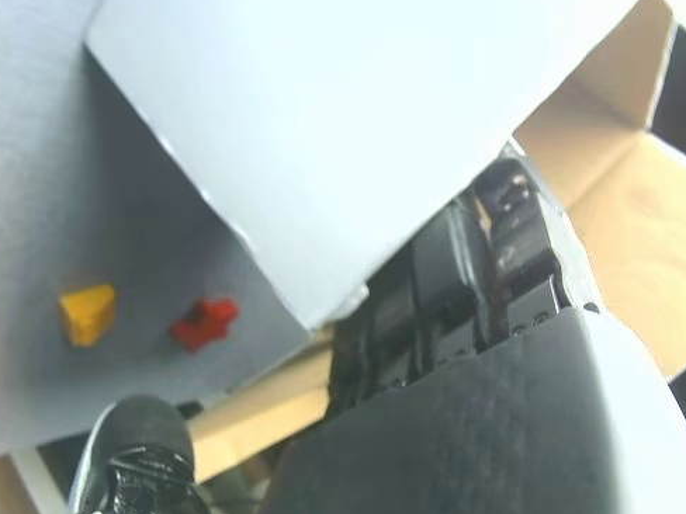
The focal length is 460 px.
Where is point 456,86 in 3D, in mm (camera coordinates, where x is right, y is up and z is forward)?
(29, 43, 121)

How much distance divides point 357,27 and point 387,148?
0.120ft

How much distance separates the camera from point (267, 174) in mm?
152

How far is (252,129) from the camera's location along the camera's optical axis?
15.6 centimetres

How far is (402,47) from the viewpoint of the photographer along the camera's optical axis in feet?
0.428

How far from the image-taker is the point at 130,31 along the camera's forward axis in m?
0.191

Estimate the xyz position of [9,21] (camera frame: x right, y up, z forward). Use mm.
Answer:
(-125, 88, 188)

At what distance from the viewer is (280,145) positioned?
150 millimetres

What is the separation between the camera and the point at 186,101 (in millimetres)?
173

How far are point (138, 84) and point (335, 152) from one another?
0.095 m

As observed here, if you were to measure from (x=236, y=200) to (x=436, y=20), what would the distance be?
0.080 meters

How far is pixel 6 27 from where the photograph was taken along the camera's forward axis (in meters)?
0.189

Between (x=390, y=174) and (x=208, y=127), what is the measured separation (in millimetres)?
73

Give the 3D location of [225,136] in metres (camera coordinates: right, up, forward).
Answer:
(-0.039, 0.040, 0.162)

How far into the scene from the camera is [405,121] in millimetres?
128

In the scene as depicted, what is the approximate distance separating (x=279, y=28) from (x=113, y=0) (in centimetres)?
8.9

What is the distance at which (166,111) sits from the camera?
0.178 meters
